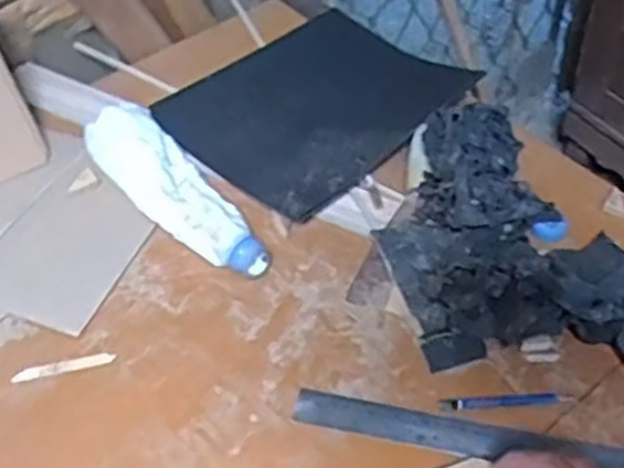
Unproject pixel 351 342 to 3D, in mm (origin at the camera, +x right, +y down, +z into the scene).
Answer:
(33, 89, 664)

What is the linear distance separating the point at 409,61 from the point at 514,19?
1033 millimetres

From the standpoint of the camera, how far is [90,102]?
86.0cm

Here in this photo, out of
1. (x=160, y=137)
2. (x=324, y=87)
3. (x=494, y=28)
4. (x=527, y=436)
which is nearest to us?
(x=527, y=436)

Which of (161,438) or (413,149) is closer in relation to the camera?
(161,438)

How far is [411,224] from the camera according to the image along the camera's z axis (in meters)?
0.73

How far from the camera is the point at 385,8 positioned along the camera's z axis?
1552mm

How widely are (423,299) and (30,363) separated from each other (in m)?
0.32

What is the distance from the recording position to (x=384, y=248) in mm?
710

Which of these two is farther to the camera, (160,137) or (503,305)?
(160,137)

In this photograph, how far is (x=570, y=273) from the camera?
65.3cm

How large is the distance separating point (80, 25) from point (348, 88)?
31.1 cm

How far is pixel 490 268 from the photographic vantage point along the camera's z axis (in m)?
0.65

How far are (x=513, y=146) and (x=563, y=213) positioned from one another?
78mm

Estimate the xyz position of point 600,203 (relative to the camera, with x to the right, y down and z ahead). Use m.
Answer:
(0.264, -0.028, 0.734)

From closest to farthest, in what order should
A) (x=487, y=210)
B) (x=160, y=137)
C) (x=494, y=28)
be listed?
(x=487, y=210)
(x=160, y=137)
(x=494, y=28)

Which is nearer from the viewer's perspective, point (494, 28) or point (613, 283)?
point (613, 283)

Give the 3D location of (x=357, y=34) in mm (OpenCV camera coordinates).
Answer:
(52, -227, 922)

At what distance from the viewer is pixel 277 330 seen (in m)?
0.67

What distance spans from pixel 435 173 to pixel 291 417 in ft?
0.83

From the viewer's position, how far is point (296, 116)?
836 millimetres

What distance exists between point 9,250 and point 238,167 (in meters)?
0.22

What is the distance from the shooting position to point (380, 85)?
33.58 inches
